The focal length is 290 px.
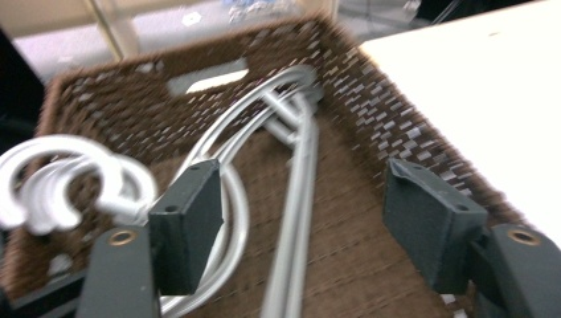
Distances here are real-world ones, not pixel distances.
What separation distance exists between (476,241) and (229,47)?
25.6cm

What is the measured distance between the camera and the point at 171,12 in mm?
2138

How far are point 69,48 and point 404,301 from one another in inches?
92.71

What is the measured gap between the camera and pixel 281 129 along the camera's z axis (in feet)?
1.024

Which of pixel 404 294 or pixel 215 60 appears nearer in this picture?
pixel 404 294

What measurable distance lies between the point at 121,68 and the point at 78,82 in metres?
0.036

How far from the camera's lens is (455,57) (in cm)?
44.7

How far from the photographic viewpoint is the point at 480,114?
0.365 meters

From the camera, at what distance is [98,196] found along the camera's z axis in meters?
0.237

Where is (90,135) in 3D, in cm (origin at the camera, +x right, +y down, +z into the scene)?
(-17.0, -2.1, 25.5)

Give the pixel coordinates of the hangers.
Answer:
[299, 179]

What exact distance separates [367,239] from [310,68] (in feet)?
0.610

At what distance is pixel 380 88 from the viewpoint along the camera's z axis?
234mm

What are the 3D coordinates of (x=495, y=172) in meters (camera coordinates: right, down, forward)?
(0.232, 0.015, 0.307)

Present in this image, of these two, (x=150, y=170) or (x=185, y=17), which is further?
(x=185, y=17)

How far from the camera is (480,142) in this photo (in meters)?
0.335

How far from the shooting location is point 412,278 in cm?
23.5

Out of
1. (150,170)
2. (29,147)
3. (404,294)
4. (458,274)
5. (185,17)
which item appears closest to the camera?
(458,274)
